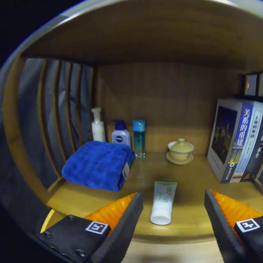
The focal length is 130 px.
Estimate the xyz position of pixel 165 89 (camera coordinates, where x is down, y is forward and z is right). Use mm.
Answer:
(-161, 410, 101)

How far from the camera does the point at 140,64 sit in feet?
1.324

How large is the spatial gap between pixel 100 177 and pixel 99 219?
0.215 meters

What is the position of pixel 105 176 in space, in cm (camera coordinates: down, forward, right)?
(11.4, 29.0, -6.5)

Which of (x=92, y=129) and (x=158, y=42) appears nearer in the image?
(x=158, y=42)

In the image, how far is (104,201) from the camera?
0.259 metres

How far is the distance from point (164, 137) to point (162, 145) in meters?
0.038

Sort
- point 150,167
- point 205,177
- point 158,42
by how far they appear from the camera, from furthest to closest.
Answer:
point 150,167
point 205,177
point 158,42

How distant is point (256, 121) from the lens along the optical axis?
185 mm

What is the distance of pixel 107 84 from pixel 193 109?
0.322m

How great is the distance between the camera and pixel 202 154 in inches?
17.12

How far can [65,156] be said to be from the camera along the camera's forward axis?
0.365 metres

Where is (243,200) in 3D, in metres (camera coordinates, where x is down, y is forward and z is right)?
(0.182, 0.179, 0.237)

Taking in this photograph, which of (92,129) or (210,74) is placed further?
(92,129)

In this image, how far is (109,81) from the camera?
1.485ft

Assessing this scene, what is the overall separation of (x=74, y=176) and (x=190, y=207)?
289 millimetres

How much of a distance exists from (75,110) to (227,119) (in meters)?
0.450

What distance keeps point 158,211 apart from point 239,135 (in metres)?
0.241

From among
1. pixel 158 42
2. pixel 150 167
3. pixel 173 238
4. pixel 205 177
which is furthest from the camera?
pixel 150 167

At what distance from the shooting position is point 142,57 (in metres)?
0.332

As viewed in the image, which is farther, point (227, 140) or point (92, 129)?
point (92, 129)

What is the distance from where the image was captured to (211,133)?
40.1 centimetres

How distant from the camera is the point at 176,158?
1.246 ft
